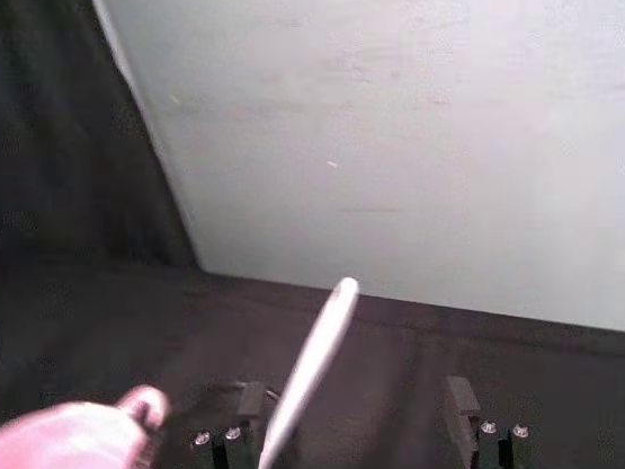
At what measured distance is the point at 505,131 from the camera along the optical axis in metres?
0.636

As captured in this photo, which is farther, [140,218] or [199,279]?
[140,218]

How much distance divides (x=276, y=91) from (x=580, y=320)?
65.3 cm

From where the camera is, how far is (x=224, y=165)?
920 mm

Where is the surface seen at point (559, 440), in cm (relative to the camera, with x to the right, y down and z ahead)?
(17.6, 14.7, 31.0)

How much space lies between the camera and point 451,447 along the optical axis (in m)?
0.324

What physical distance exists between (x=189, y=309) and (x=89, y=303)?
0.164m

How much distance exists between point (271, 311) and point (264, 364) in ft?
0.240

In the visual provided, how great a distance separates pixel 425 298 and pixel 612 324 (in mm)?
311

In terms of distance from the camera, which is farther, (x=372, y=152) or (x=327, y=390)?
(x=372, y=152)

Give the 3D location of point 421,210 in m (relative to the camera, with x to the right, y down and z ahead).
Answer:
(0.189, -0.042, 0.763)

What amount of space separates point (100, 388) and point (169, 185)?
24.02 inches

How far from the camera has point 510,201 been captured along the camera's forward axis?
2.248 feet

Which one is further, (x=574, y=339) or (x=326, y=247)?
(x=326, y=247)

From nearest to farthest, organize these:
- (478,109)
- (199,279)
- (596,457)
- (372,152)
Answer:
(596,457)
(199,279)
(478,109)
(372,152)

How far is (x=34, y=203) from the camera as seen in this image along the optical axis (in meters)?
0.896

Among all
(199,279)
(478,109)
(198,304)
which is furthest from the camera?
(478,109)

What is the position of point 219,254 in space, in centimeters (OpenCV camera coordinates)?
(-22.4, 4.7, 107.4)

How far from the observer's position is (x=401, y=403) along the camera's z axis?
1.200 feet

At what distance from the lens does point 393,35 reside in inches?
25.18

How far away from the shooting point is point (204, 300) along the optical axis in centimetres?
54.2

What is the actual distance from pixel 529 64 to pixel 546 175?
163 mm

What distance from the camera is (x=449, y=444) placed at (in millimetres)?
326
